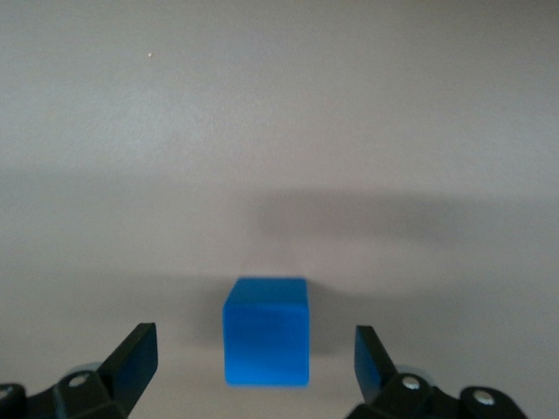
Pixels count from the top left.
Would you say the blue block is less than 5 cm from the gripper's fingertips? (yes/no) Yes
